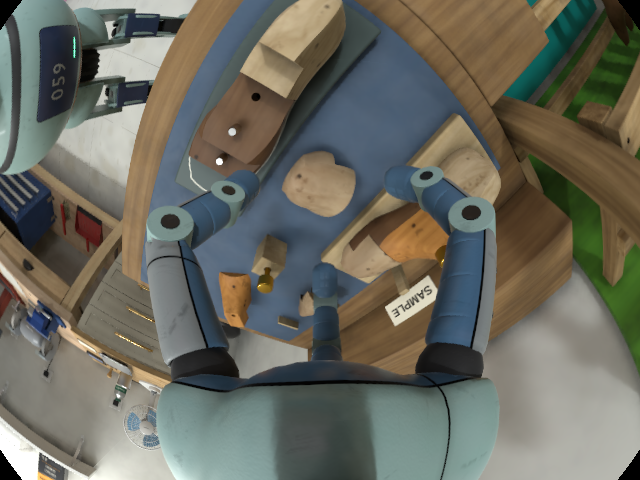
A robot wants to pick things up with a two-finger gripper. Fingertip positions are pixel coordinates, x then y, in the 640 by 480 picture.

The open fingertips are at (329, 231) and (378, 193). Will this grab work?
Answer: No

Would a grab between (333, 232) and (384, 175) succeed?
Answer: No

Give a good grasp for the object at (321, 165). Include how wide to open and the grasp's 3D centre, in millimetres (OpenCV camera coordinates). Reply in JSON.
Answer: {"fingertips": [[282, 156], [352, 207]], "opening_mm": 89, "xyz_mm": [0, -55, 219]}

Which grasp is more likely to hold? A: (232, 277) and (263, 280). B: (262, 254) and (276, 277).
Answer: B

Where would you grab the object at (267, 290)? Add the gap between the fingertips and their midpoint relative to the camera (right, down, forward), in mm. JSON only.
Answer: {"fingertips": [[250, 263], [285, 269]], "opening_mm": 39, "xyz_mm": [-57, 29, 248]}

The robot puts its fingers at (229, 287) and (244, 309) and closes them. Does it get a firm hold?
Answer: No

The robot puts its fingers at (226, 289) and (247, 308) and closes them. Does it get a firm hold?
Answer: No

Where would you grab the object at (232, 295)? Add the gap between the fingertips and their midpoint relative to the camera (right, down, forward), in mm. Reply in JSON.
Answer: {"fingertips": [[216, 292], [255, 298]], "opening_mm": 63, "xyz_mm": [-127, 84, 324]}

